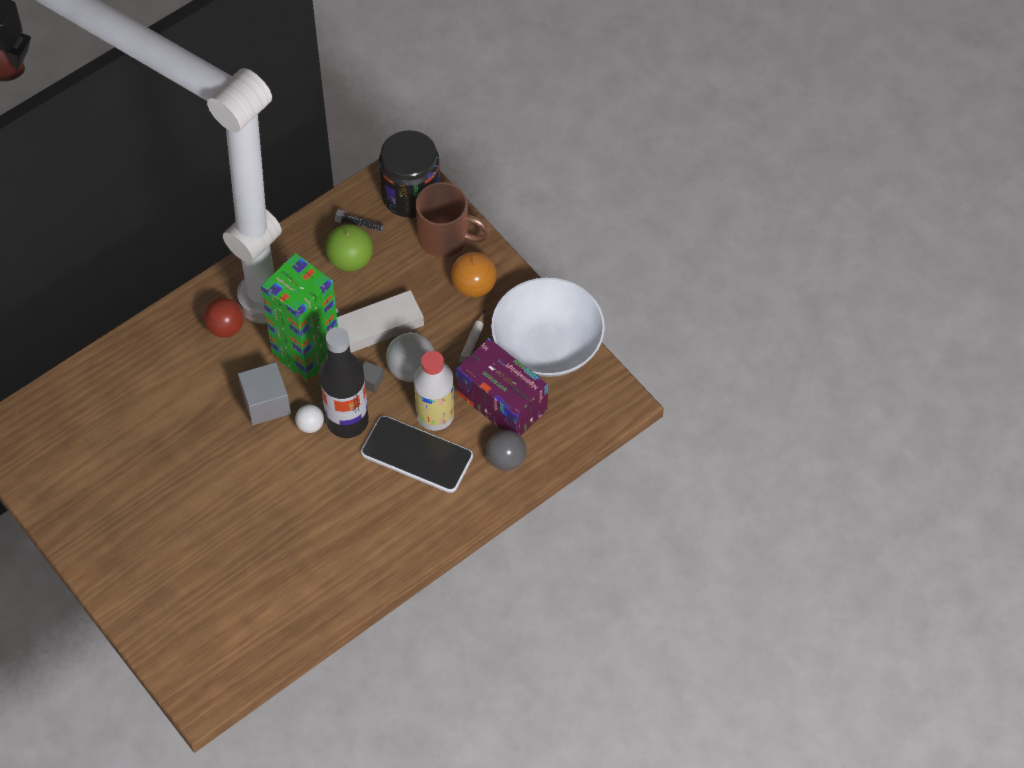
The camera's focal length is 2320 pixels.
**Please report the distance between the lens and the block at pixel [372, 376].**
around 3.27 m

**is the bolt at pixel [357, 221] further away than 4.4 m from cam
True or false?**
false

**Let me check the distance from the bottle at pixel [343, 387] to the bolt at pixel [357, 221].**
around 0.38 m

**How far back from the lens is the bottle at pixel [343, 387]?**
around 3.13 m

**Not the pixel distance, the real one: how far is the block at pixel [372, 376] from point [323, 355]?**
around 0.08 m

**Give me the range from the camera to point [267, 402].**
around 3.22 m

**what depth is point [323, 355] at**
around 3.28 m

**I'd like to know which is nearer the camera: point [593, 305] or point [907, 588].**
point [593, 305]

